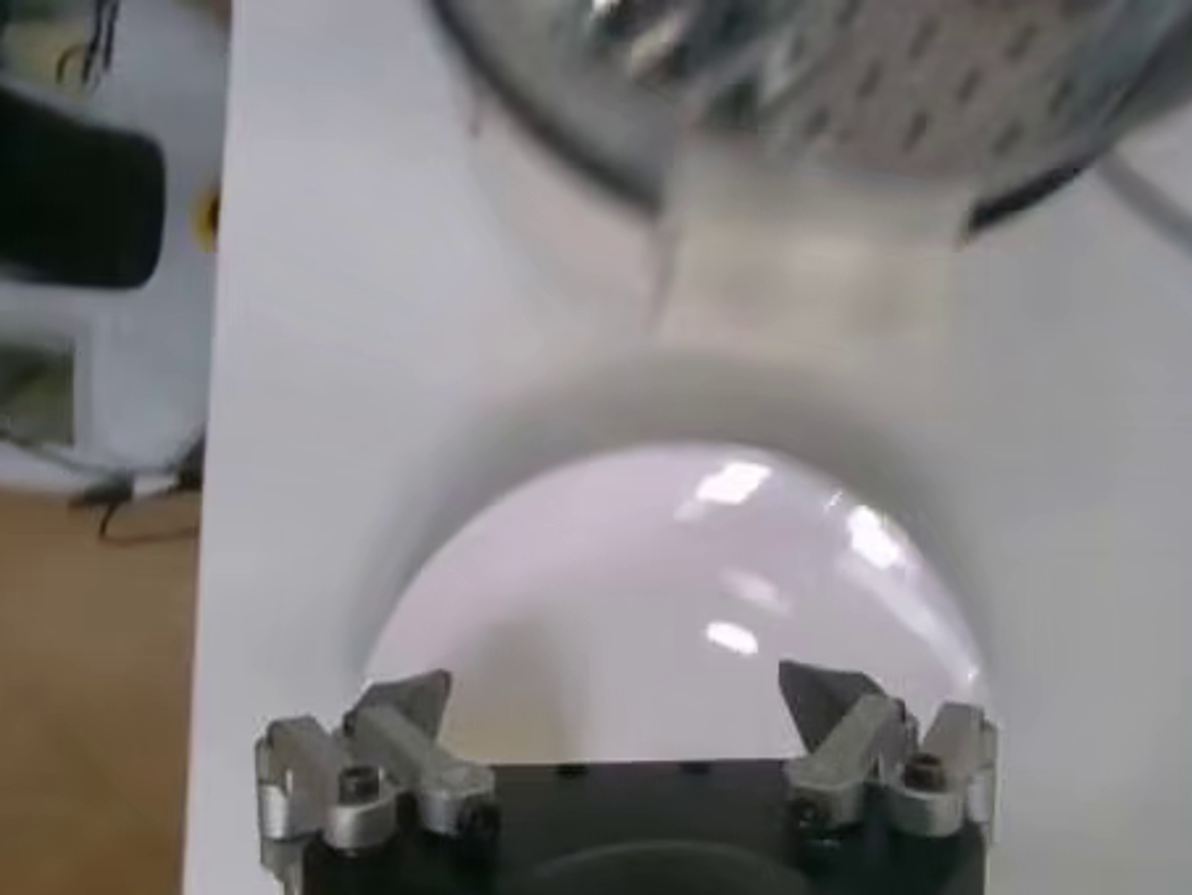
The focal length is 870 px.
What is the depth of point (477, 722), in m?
0.428
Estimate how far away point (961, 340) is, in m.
0.452
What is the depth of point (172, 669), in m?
1.151
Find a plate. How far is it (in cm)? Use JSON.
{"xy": [669, 606], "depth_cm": 43.6}
